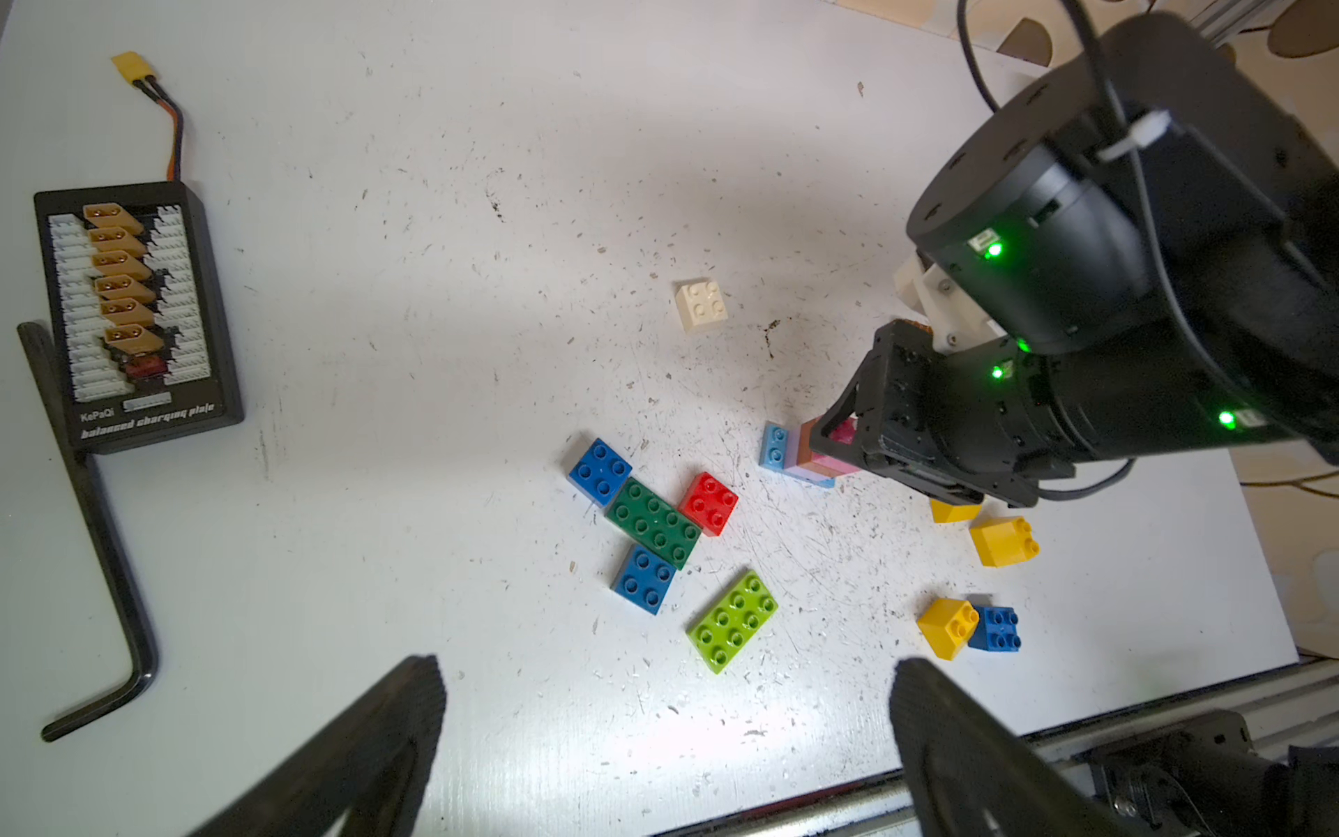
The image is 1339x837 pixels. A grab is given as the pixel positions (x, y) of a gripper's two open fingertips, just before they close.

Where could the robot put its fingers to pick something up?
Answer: [[983, 511], [1008, 573]]

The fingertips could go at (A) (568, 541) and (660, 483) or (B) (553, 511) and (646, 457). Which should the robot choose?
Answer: B

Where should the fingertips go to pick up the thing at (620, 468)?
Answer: [[569, 448], [628, 501]]

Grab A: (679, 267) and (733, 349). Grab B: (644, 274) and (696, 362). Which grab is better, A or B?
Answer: A

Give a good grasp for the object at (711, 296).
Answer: [[681, 271], [714, 352]]

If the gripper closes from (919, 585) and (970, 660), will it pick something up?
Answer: Yes

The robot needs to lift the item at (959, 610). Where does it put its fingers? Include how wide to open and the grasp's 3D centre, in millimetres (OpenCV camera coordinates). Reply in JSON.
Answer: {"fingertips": [[944, 584], [944, 675]], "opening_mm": 63, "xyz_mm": [220, 156, 368]}

